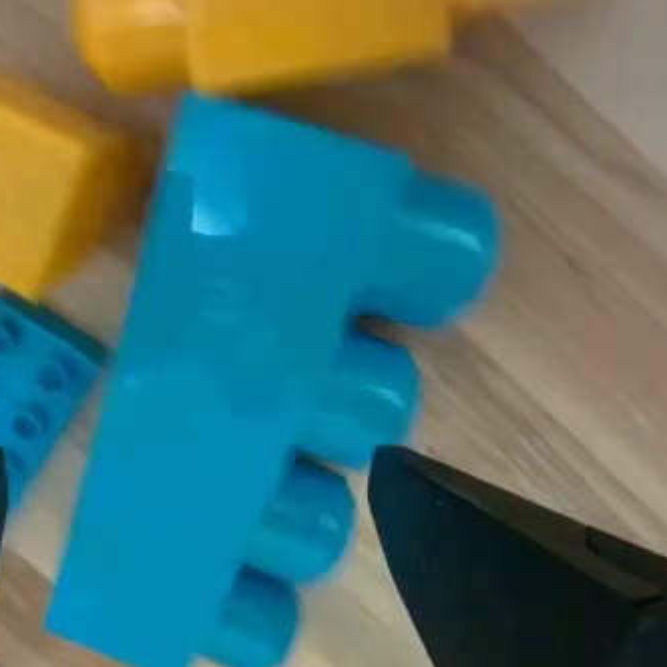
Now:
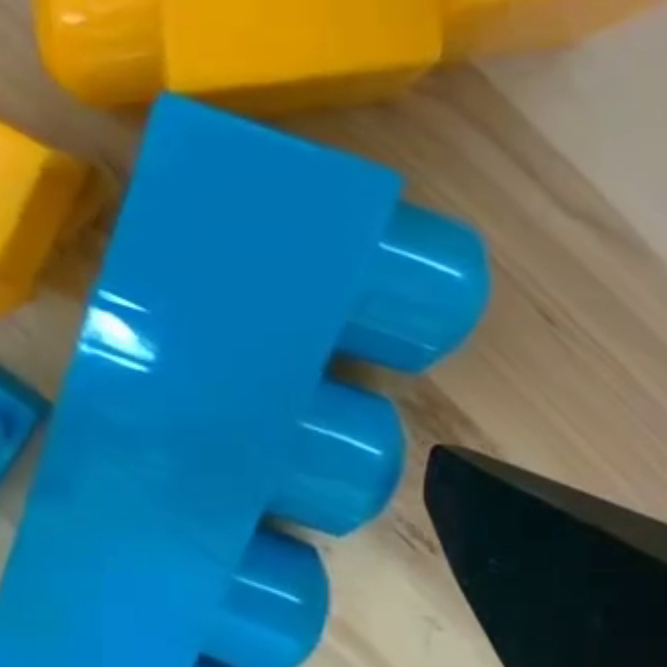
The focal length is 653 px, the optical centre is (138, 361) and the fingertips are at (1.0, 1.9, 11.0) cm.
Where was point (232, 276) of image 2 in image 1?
[256, 253]
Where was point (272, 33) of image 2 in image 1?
[286, 34]
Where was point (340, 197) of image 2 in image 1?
[353, 181]
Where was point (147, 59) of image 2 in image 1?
[175, 54]
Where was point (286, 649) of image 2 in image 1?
[316, 560]
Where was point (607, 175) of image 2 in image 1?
[635, 121]
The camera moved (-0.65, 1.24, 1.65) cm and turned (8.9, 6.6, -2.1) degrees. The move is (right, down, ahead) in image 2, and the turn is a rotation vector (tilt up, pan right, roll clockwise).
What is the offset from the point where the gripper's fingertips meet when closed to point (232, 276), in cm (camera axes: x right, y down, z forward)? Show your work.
In image 1: (256, 253)
Lens distortion: small
Corrected for the turn = (256, 253) rotated by (-8.9, -6.6, 2.1) degrees = (180, 359)
Parallax in y = 359 - 276 = 83 px
Pixels from centre = 359 - 361 = -2 px
Depth = (focal length · move down - pixels from centre · move ahead) / parallax = (653 · 1.24 - (-2) · 1.65) / 83 = (809.72 - (-3.3)) / 83 = 813.02 / 83 = 9.8 cm
Right of the camera = (x - centre x) · depth / focal length = (232 - 138) · 9.8 / 653 = 1.4 cm
Down from the camera = (y - centre y) · depth / focal length = (276 - 361) · 9.8 / 653 = -1.3 cm
From the fingertips = (right, down, depth) - fingertips = (1.4, -1.3, 9.8) - (1.0, 1.9, 11.0) = (0.4, -3.2, -1.2) cm
Between the fingers? no
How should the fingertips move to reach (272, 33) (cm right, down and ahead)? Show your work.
In image 1: (286, 34)
Lens distortion: small
Corrected for the turn = (286, 34) rotated by (-8.9, -6.6, 2.1) degrees = (211, 161)
Parallax in y = 161 - 33 = 128 px
Pixels from centre = 161 - 361 = -200 px
Depth = (focal length · move down - pixels from centre · move ahead) / parallax = (653 · 1.24 - (-200) · 1.65) / 128 = (809.72 - (-330)) / 128 = 1139.72 / 128 = 8.9 cm
Right of the camera = (x - centre x) · depth / focal length = (272 - 138) · 8.9 / 653 = 1.8 cm
Down from the camera = (y - centre y) · depth / focal length = (33 - 361) · 8.9 / 653 = -4.5 cm
From the fingertips = (right, down, depth) - fingertips = (1.8, -4.5, 8.9) - (1.0, 1.9, 11.0) = (0.8, -6.4, -2.1) cm
Between the fingers? no
